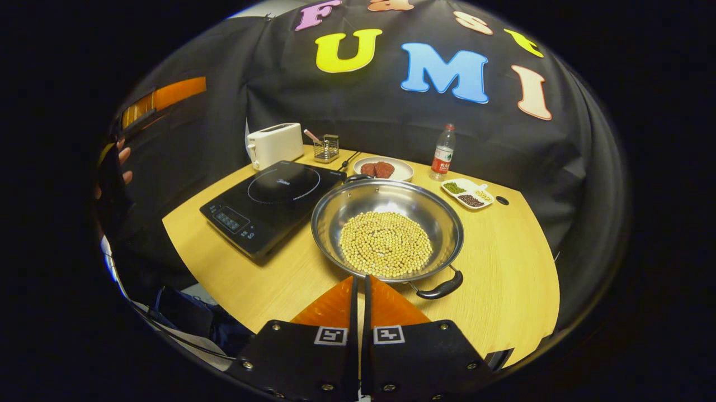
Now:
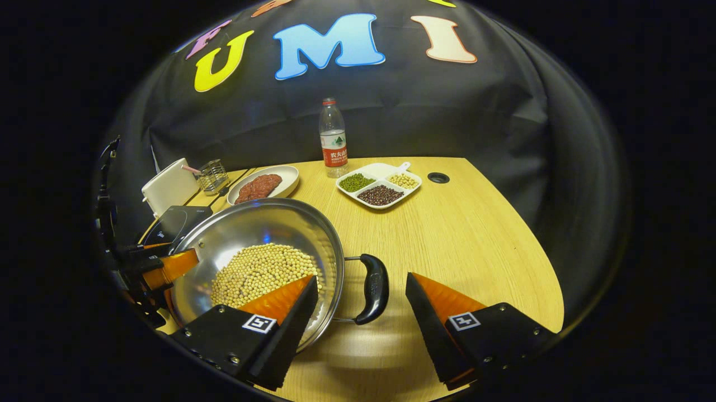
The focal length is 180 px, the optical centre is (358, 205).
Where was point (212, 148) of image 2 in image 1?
[323, 123]
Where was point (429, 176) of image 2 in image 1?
[497, 198]
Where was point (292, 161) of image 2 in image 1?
[397, 157]
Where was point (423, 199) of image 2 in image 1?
[493, 211]
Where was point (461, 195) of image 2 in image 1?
[515, 215]
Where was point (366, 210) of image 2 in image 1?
[462, 207]
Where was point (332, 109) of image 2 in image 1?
[450, 133]
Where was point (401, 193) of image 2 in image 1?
[482, 203]
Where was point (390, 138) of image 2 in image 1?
[476, 163]
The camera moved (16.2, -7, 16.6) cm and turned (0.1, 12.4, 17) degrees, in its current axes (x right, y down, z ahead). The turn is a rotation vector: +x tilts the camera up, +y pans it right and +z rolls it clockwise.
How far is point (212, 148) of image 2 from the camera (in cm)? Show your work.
Same point in image 1: (323, 123)
Lens distortion: too large to triangulate
Estimated depth ≈ 53.2 cm
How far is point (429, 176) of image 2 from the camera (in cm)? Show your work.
Same point in image 1: (497, 198)
Lens distortion: too large to triangulate
Estimated depth ≈ 40.9 cm
